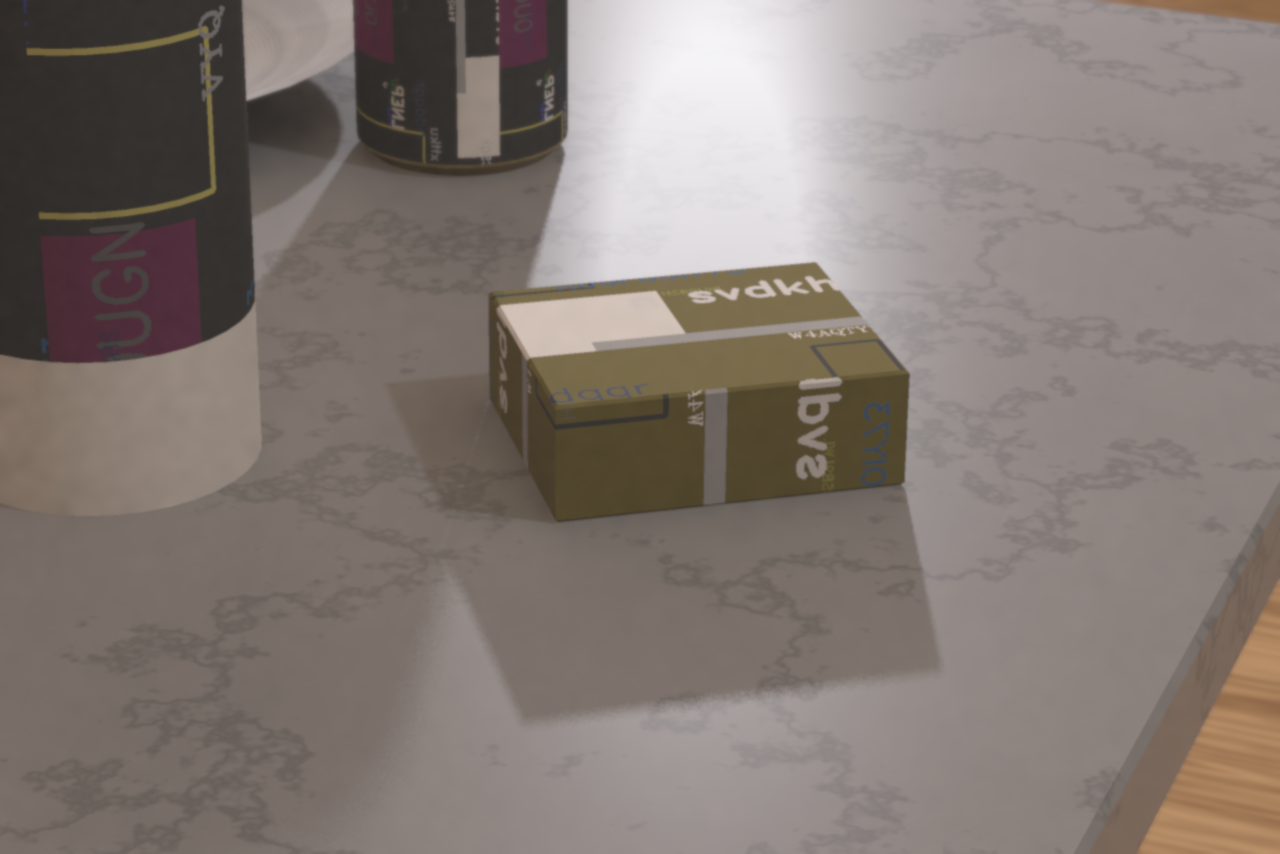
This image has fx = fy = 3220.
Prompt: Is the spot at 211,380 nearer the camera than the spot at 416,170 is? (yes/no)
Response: yes

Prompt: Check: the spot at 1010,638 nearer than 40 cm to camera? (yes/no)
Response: no

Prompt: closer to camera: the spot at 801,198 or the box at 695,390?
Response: the box at 695,390

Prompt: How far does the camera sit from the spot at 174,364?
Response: about 76.2 cm

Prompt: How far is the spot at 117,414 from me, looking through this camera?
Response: about 76.1 cm

